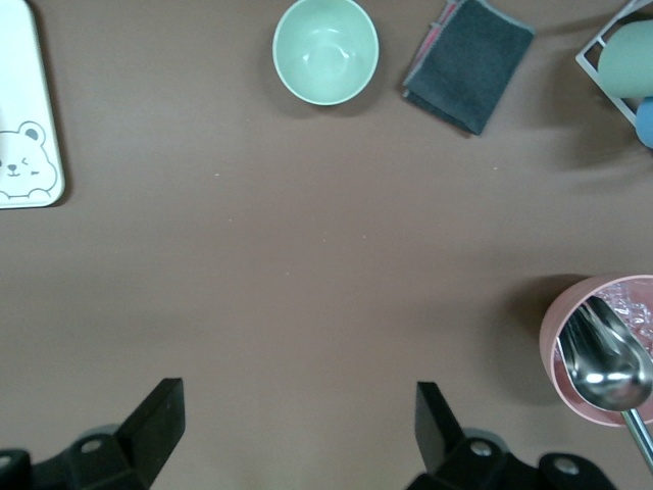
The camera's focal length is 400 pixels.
distance camera the pink bowl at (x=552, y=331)
Reply in plain English. The pink bowl lies at roughly 48.3 cm from the camera.
Do I correct left or right to get aligned with the pink bowl? Reply in plain English. Aligning the TCP with the pink bowl requires a shift to the right.
